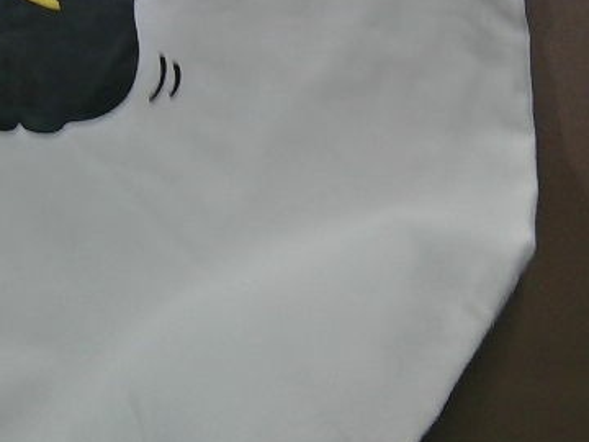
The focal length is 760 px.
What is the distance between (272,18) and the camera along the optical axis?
314 mm

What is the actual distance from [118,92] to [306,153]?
9.2 centimetres

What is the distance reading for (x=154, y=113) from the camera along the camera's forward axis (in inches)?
13.28

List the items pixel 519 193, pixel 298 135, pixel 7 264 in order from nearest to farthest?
pixel 519 193, pixel 298 135, pixel 7 264

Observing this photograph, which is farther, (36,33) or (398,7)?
(36,33)

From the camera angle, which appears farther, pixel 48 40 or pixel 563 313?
pixel 48 40

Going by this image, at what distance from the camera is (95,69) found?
0.340 metres

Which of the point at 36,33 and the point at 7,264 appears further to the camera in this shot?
the point at 7,264

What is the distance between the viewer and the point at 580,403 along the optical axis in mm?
316

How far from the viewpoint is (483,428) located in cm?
33.0

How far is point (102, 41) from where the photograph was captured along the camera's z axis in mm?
336

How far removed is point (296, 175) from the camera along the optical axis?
0.320 meters

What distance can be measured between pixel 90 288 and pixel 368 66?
6.51 inches

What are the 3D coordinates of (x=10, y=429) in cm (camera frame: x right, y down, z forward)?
(-13.4, 9.9, 36.4)

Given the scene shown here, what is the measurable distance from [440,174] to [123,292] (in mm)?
154

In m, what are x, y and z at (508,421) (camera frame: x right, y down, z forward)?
(0.090, 0.085, 0.327)

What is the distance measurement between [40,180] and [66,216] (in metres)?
0.022

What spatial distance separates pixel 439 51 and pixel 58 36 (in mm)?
173

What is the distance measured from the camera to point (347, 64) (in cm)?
30.8

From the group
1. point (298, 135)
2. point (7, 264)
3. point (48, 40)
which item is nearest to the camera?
point (298, 135)

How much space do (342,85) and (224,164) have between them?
6.3 cm

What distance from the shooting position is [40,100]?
1.155 ft

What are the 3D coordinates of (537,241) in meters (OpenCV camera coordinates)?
(0.097, 0.008, 0.305)
